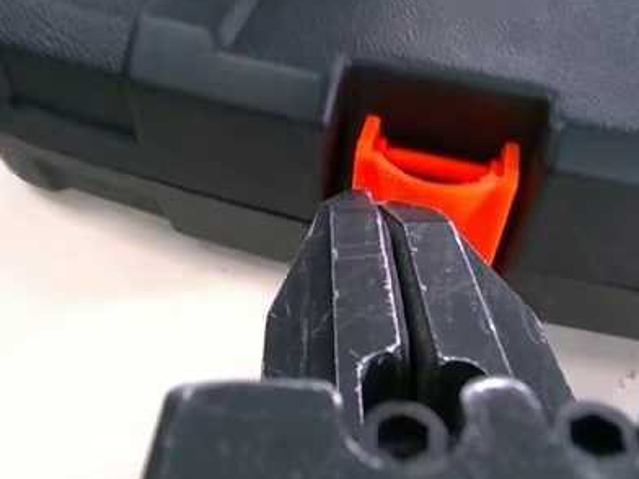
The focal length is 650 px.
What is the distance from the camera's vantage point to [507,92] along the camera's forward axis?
110 mm

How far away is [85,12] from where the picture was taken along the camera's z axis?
126 millimetres

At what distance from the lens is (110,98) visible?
0.13 m

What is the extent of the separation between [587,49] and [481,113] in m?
0.02

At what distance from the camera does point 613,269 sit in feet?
0.40

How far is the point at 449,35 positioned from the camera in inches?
4.65

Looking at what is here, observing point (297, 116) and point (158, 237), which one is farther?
point (158, 237)

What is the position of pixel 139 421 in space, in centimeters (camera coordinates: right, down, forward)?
(-3.9, 3.9, 14.3)

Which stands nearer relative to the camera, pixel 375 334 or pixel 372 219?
pixel 375 334

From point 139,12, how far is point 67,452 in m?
0.09

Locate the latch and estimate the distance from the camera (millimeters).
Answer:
(437, 160), 118 millimeters

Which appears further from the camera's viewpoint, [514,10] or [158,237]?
[158,237]

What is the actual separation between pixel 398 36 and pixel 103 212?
98mm

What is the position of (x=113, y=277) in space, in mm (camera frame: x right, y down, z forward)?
(-52, 9, 164)

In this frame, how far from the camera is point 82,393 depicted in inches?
5.75

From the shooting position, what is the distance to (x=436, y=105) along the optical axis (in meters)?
0.12

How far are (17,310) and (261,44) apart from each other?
9.1cm

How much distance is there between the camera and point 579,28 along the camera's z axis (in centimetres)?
11.9
